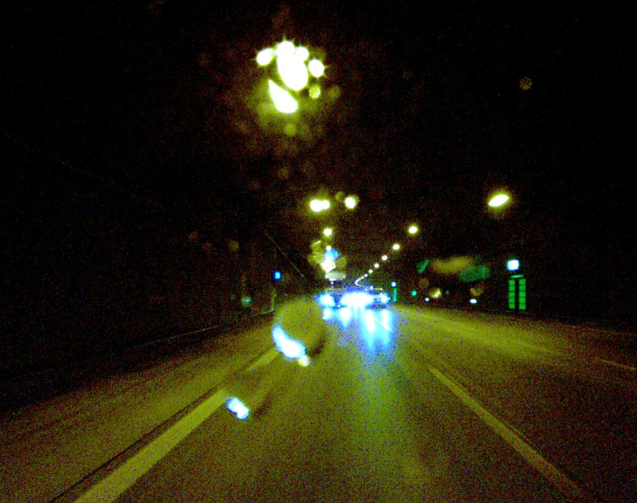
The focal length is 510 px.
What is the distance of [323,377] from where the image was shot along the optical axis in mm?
9967

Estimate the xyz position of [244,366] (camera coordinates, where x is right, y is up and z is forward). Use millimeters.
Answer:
(-1699, -2662, 11823)

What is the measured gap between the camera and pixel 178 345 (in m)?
16.0

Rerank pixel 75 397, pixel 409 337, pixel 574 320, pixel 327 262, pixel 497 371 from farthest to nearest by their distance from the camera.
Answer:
pixel 327 262 → pixel 574 320 → pixel 409 337 → pixel 497 371 → pixel 75 397

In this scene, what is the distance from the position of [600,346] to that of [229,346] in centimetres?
1099

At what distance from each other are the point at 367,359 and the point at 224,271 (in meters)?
13.4

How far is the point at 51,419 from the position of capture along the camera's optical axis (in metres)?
7.30

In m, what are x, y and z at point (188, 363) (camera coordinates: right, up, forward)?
(-3.21, -2.77, 12.75)

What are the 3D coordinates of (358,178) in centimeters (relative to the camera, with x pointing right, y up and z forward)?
(121, 217, 1549)

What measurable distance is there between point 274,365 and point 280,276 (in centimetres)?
3155

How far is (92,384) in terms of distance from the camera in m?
9.56

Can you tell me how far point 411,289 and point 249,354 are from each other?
60768 mm

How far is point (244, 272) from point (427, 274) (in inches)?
1419

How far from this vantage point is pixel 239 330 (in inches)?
892

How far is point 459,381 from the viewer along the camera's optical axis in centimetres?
897

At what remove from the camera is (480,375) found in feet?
30.9

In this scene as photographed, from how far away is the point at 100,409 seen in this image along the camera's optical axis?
7819 millimetres

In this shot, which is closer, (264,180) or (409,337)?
(264,180)

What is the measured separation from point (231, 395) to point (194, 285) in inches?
456

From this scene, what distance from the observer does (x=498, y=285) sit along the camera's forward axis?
1334 inches

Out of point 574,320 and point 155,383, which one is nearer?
point 155,383

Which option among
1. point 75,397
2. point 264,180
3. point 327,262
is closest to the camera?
point 75,397

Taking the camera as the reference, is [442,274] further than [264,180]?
Yes
